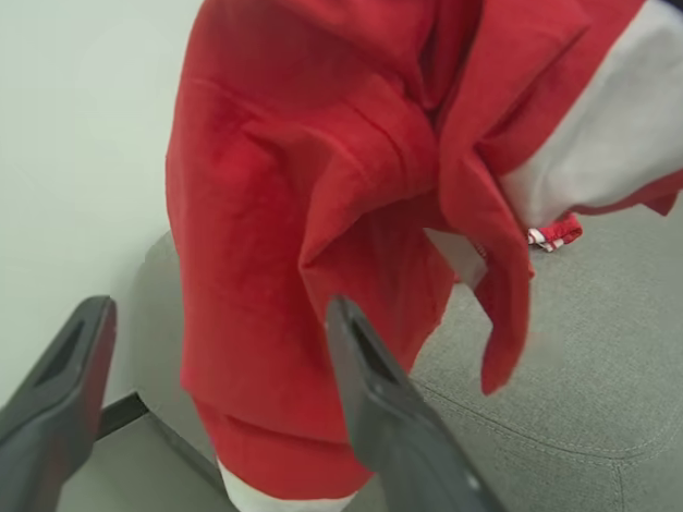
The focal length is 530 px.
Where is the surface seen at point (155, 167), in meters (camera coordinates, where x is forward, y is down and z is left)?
(0.640, -0.113, 0.230)

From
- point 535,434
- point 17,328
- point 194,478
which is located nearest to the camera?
point 535,434

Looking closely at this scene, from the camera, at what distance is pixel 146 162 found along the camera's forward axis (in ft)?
2.060

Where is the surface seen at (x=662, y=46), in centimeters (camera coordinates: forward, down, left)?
(16.1, -5.5, -8.3)

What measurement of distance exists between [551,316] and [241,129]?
38.9cm

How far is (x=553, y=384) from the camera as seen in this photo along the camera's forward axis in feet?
1.368

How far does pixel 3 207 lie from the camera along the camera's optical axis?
50.0cm

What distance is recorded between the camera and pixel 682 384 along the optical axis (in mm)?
456

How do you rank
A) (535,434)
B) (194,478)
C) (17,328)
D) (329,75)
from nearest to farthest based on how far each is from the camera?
(329,75) < (535,434) < (17,328) < (194,478)

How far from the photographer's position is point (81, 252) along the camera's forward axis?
1.958 ft

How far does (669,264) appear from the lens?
0.594 metres

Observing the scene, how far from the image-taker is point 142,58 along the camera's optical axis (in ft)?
1.882

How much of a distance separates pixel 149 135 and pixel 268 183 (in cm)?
52.2

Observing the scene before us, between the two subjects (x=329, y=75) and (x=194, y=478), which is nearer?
(x=329, y=75)

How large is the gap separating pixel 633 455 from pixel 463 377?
0.116m

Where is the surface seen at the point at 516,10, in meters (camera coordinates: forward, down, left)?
(0.144, -0.060, -0.042)

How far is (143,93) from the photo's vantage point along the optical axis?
0.592 meters

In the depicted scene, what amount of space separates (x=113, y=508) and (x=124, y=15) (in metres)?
0.584

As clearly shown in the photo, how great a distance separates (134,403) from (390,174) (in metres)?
0.725

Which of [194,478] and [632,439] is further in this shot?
[194,478]

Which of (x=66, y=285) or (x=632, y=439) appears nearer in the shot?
(x=632, y=439)

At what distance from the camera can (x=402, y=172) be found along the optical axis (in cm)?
15.0

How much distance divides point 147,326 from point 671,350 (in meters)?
0.491
